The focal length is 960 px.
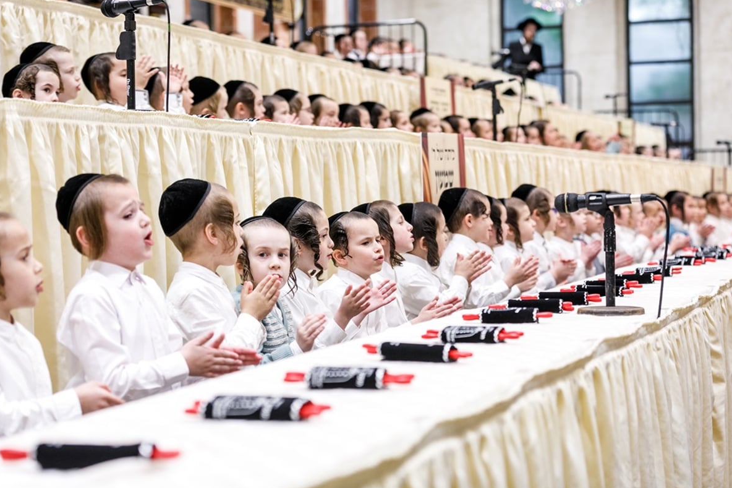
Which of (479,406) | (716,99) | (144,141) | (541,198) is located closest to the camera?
(479,406)

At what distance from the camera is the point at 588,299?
11.8ft

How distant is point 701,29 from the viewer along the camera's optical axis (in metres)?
16.9

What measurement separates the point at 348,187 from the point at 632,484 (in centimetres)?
284

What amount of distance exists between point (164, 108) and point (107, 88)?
33 cm

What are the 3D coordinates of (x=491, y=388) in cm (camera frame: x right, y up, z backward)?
(25, -28, -189)

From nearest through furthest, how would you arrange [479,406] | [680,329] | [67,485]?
[67,485] < [479,406] < [680,329]

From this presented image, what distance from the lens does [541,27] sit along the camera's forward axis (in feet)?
56.4

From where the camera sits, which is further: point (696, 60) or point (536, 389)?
point (696, 60)

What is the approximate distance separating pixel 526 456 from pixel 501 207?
3.76 meters

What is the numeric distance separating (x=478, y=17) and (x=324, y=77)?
1007 centimetres

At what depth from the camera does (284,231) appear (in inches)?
135

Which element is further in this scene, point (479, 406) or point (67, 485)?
point (479, 406)

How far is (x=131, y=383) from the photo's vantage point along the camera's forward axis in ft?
8.16

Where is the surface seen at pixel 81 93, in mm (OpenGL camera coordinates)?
(-1675, 889, -5646)

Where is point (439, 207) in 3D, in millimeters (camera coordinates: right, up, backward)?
(412, 203, -5335)

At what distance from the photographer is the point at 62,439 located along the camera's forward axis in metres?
1.62

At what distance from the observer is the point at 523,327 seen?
2874mm

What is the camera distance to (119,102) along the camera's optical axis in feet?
16.9

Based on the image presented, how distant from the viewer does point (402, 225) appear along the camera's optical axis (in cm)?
448

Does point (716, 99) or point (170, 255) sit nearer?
point (170, 255)

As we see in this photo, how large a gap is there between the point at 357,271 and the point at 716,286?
1.46 meters

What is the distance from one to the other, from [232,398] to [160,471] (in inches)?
14.6
